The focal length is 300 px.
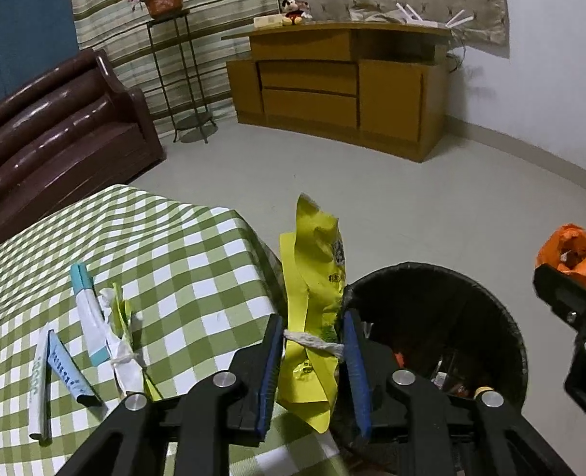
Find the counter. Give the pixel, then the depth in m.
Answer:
[192,263], 0.198 m

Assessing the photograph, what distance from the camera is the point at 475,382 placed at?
25.8 cm

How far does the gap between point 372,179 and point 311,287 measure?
49.59 inches

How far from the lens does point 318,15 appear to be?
1.58 metres

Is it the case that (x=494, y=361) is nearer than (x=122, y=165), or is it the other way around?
(x=494, y=361)

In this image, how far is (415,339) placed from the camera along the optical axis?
0.32 m

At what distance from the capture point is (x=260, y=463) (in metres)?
0.10

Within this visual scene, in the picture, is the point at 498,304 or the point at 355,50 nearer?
the point at 498,304

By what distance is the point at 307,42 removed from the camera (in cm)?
124.1

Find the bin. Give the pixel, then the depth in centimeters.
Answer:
(509, 326), 23.7 centimeters

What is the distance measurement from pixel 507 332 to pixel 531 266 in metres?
0.85

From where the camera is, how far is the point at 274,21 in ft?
4.82

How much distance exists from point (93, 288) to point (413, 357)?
0.34 meters

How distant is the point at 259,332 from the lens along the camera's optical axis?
0.502 feet

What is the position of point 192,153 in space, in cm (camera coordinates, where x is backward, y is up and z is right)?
(-178.3, 54.3, -64.7)

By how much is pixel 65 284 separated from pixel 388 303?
13.00 inches

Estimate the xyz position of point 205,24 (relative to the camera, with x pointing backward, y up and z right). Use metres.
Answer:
(-1.671, 1.538, -0.658)

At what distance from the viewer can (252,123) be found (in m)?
1.93

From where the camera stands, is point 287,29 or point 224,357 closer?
point 224,357
